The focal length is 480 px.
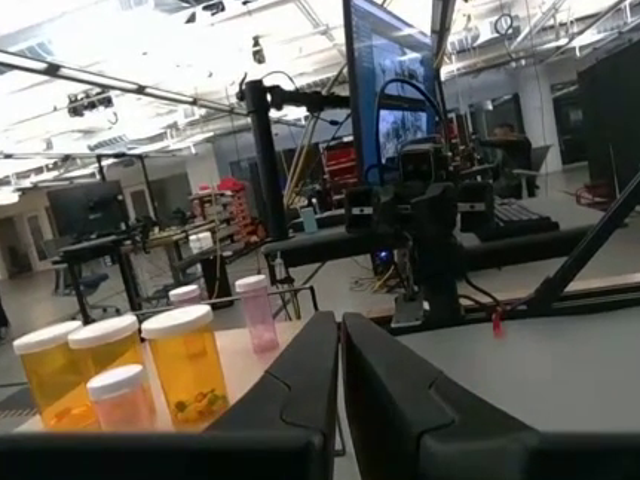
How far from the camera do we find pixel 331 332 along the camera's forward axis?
0.09 meters

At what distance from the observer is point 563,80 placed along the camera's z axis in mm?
4357

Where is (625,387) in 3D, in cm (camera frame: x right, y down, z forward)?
(26.8, 13.0, 43.2)

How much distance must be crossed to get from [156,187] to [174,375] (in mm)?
4727

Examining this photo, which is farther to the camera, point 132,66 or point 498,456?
point 132,66

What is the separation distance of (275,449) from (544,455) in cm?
2.0

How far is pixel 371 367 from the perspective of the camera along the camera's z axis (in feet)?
0.26

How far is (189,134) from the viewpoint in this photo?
4.99 metres

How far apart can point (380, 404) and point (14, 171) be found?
5.59 metres

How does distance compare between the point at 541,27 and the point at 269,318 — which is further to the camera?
the point at 541,27

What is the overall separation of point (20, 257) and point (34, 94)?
1.68 metres

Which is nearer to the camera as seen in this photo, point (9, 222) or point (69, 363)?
point (69, 363)

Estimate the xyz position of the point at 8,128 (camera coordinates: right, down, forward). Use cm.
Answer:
(-307.1, -109.6, 455.9)

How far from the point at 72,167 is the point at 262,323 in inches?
204.22

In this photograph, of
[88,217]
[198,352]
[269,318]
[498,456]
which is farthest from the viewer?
[88,217]

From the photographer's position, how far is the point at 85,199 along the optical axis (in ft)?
13.19

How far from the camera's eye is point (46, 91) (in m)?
4.59

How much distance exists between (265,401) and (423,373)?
26 mm

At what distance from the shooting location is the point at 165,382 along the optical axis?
298 millimetres

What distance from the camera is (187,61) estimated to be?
454.1 cm

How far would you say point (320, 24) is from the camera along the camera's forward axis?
4509 millimetres

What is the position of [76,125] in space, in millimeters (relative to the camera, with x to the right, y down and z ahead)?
(-2465, -1155, 4734)

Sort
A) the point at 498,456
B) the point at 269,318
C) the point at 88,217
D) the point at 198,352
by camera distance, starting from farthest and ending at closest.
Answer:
the point at 88,217
the point at 269,318
the point at 198,352
the point at 498,456
